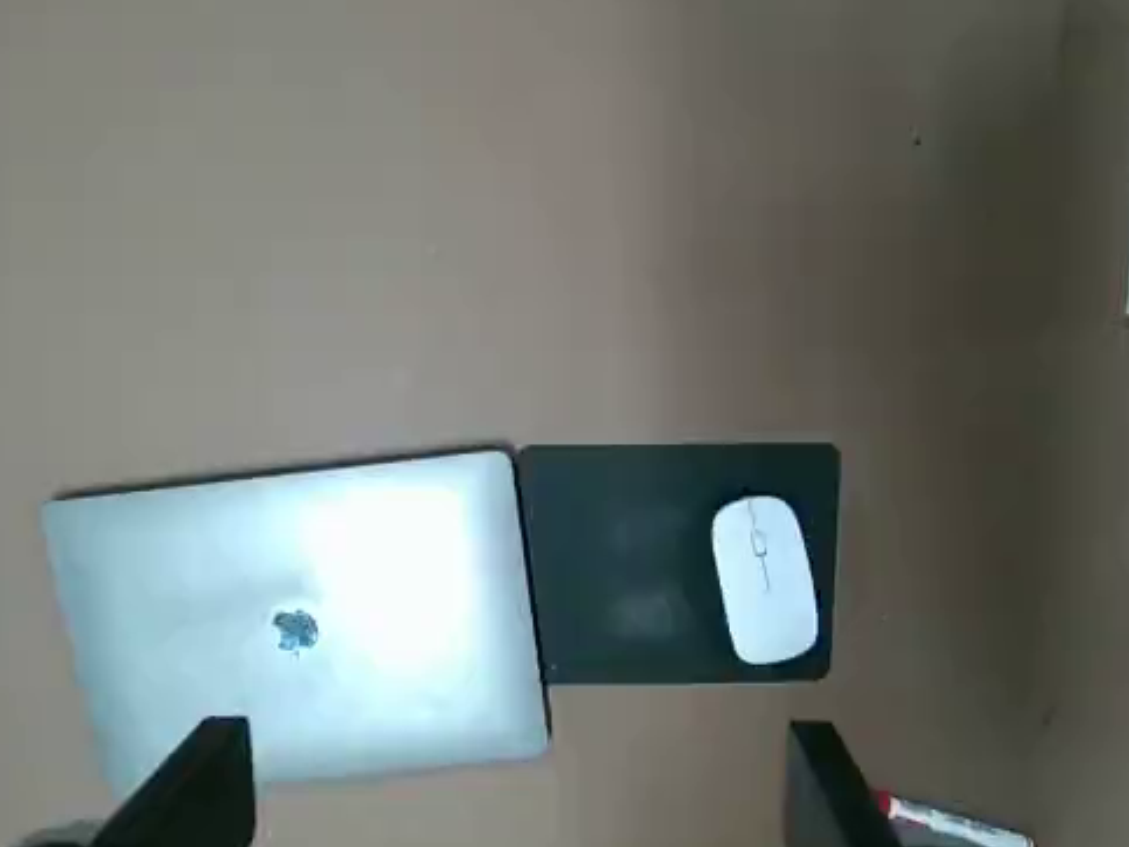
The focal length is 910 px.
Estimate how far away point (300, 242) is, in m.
0.558
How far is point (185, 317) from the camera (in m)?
0.565
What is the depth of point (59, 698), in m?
0.611
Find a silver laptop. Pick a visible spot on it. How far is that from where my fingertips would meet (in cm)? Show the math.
Where the fingertips would meet: at (526, 733), depth: about 15.6 cm
Silver laptop: at (344, 607), depth: about 58.9 cm
Forward = object depth - fingertip depth = 58.9 - 15.6 = 43.3 cm
Right of the fingertips: about -14.1 cm
Down from the fingertips: about 5.9 cm
Straight-line distance = sqrt(forward^2 + right^2 + down^2) = sqrt(43.3^2 + (-14.1)^2 + 5.9^2) = 45.9 cm
